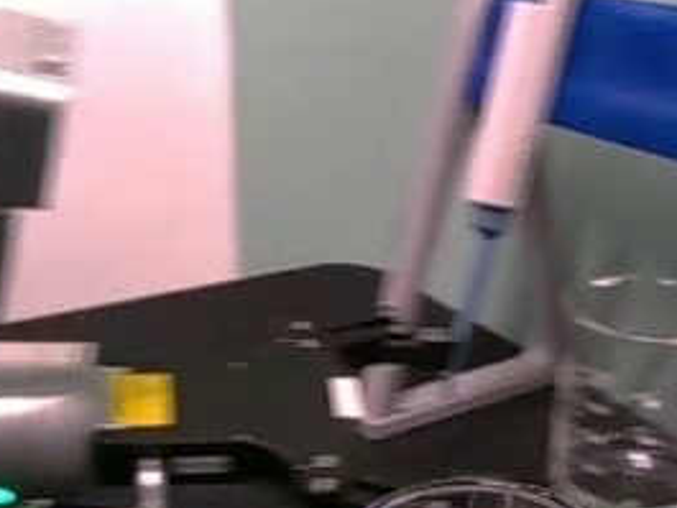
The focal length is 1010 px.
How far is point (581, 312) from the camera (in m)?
0.528
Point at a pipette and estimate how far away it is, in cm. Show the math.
Pixel: (530, 49)
Edges: (471, 152), (533, 167)
Apparent size = √((533 − 471)² + (167 − 152)²) = 64 px
True size ≈ 3.3 cm
Distance from the camera = focal length × true size ÷ apparent size = 1010 × 3.3 ÷ 64 = 52.1 cm
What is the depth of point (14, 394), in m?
0.341
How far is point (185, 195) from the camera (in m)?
1.100
